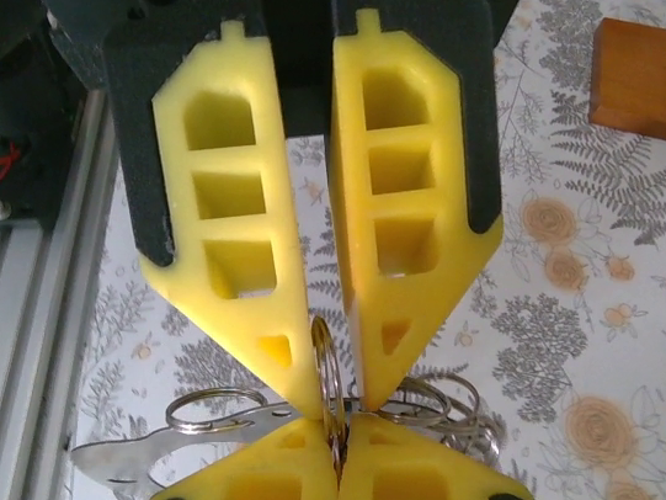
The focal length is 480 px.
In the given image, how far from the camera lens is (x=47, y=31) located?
0.329 m

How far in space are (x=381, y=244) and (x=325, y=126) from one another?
0.053 m

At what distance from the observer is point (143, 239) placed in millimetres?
77

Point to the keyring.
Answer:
[331,387]

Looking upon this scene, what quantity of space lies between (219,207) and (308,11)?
45mm

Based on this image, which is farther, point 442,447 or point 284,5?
point 284,5

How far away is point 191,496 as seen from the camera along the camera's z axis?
6.3 centimetres

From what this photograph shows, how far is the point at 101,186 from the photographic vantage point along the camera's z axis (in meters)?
0.368

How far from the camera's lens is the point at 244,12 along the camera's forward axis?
7.9 centimetres

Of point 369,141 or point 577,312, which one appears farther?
point 577,312

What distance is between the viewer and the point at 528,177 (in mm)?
371

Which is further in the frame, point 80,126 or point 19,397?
point 80,126

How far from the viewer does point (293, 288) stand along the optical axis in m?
0.079

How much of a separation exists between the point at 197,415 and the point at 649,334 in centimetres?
29.0

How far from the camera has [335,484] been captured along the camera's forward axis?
6.6cm

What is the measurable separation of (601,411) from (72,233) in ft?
1.214

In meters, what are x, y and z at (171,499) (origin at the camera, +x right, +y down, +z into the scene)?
(-0.021, 0.033, 0.063)

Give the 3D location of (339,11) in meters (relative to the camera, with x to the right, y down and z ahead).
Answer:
(0.001, -0.039, 0.079)
